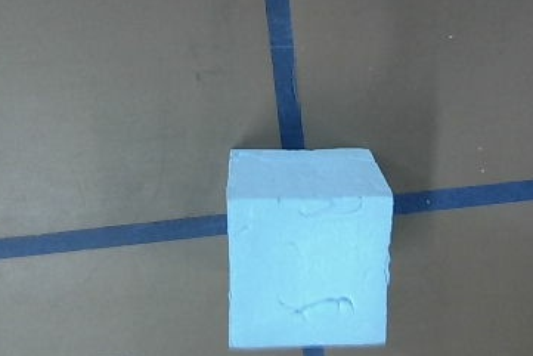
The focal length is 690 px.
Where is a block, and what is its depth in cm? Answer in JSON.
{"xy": [307, 210], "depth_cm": 23.9}
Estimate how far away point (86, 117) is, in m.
0.285
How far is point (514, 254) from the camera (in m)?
0.309
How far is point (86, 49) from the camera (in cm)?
27.8
